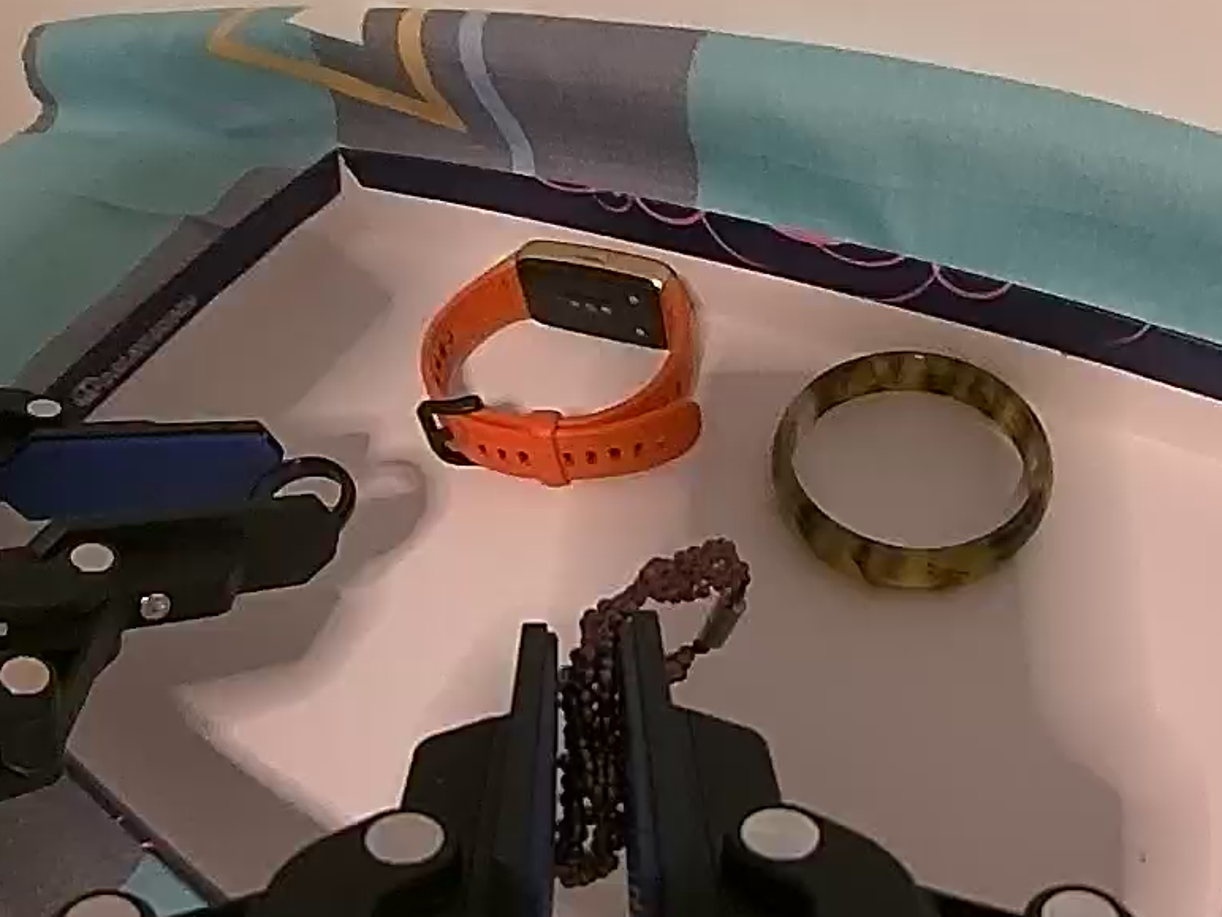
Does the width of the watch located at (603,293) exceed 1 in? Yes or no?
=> Yes.
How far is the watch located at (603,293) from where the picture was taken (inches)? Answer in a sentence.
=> I'd estimate 9.4 in.
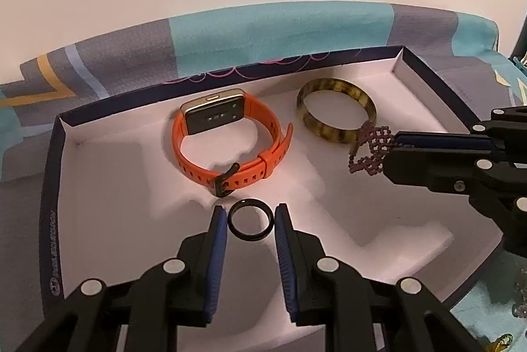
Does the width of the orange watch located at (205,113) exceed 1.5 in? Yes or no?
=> Yes.
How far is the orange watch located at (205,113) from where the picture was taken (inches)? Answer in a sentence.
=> I'd estimate 6.7 in.
